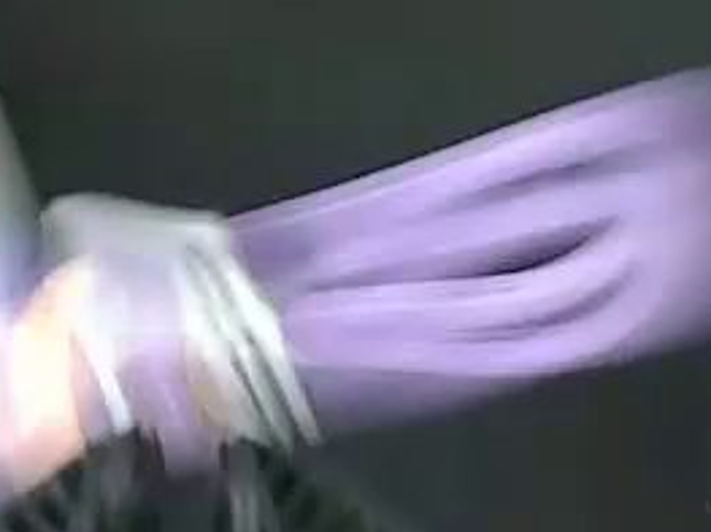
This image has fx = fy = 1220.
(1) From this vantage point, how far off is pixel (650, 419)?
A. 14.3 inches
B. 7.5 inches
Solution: A. 14.3 inches
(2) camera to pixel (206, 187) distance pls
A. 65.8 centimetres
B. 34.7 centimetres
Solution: B. 34.7 centimetres
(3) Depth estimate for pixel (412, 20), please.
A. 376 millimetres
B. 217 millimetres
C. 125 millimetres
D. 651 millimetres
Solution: A. 376 millimetres
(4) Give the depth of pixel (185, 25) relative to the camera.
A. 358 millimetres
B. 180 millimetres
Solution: A. 358 millimetres
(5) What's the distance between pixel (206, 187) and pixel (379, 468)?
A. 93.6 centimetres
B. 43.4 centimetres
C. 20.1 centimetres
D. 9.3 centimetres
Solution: D. 9.3 centimetres
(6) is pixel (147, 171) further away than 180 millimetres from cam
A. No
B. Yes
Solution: B. Yes
